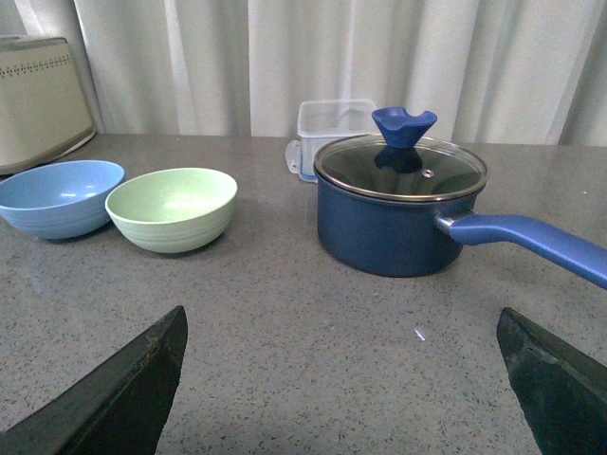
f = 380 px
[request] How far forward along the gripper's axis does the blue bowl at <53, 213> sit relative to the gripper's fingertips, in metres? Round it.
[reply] 0.25 metres
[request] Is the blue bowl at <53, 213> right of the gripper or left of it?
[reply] Left
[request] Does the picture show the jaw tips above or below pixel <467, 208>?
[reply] Below
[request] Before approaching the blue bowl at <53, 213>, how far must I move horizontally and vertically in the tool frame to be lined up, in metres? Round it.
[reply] Left by 0.26 metres / down by 0.10 metres
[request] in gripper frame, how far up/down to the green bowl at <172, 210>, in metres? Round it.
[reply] Down by 0.13 metres
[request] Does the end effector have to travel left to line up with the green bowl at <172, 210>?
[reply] Yes
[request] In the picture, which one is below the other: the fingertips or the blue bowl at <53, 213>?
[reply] The fingertips
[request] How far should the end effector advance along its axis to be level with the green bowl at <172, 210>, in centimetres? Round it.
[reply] 32 centimetres
